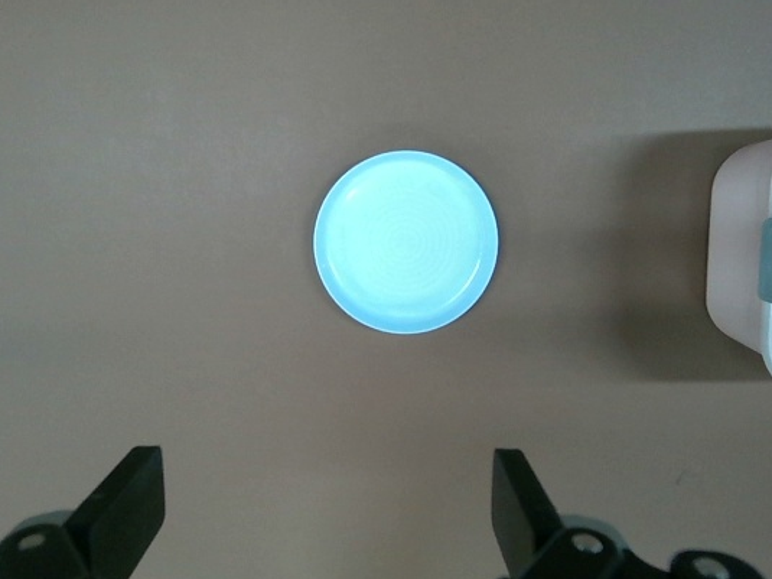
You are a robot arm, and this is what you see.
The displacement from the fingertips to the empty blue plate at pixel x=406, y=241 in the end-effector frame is 5.5 cm right, 5.3 cm up and 42.4 cm forward.
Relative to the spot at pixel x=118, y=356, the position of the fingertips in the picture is lower.
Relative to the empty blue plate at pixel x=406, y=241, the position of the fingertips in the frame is lower.
